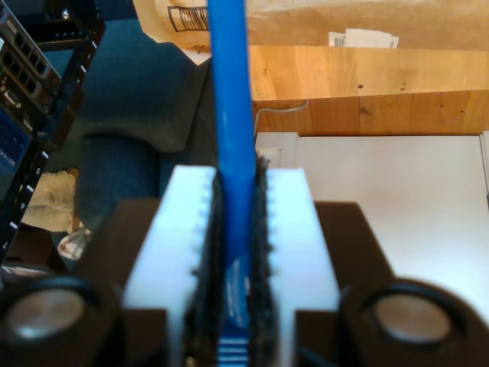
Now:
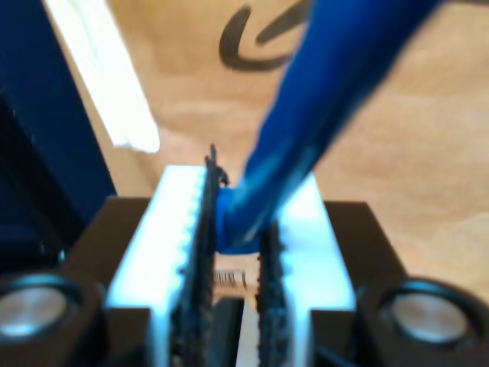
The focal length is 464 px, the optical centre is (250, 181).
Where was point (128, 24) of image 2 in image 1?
out of view
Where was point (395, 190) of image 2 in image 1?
out of view
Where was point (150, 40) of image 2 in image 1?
out of view
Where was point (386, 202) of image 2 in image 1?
out of view
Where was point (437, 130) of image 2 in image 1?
out of view
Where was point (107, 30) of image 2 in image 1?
out of view
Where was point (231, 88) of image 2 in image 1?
out of view
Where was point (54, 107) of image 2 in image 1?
out of view
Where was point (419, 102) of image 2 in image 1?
out of view
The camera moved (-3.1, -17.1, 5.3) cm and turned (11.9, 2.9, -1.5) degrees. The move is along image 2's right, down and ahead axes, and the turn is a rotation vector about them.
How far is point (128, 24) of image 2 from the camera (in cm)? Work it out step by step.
Match in image 1: out of view, so can't triangulate
Estimated depth ≈ 33.0 cm
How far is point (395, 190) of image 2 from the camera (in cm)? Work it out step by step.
Match in image 1: out of view, so can't triangulate
Estimated depth ≈ 41.8 cm
